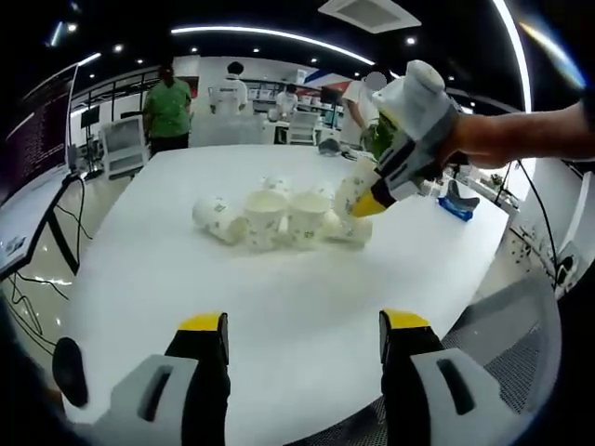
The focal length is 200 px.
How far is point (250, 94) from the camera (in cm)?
413.3
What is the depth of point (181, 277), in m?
0.253
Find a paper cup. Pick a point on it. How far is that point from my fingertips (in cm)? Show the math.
Where the fingertips would meet: at (298, 299), depth ≈ 12.4 cm
Paper cup: at (265, 208), depth ≈ 30.6 cm
Forward = object depth - fingertip depth = 30.6 - 12.4 = 18.2 cm
Right of the fingertips ≈ -5.5 cm
Down from the fingertips ≈ -7.4 cm
Straight-line distance = √(forward² + right² + down²) = √(18.2² + (-5.5)² + (-7.4)²) = 20.4 cm
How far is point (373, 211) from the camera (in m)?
0.233
